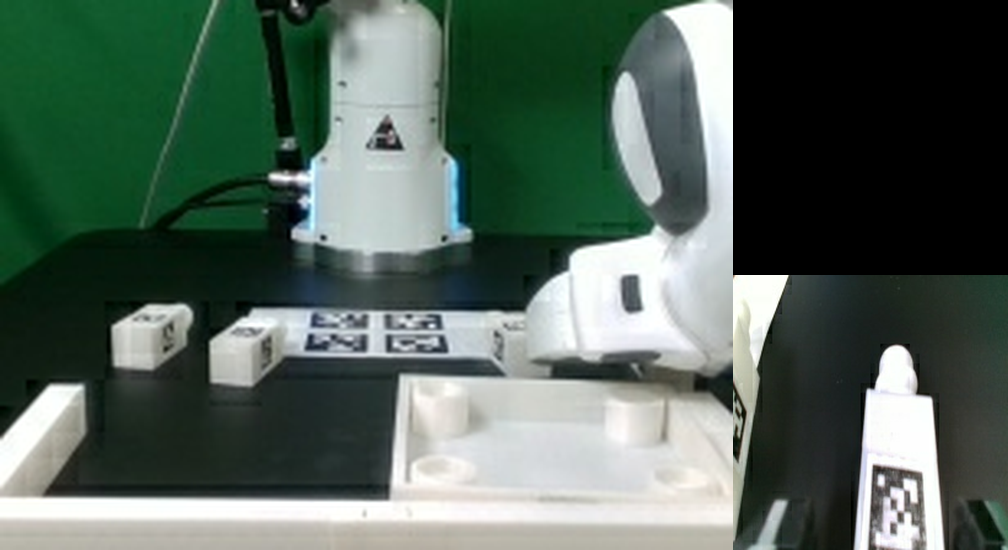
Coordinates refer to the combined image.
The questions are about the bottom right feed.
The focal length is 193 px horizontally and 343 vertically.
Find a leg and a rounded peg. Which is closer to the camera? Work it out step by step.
Leg: pixel (899, 459), depth: about 7.5 cm
Rounded peg: pixel (899, 363), depth: about 10.1 cm
Comparison: 7.5 < 10.1
Answer: leg
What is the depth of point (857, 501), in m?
0.102
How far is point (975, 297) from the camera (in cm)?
17.6
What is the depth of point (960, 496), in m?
0.105
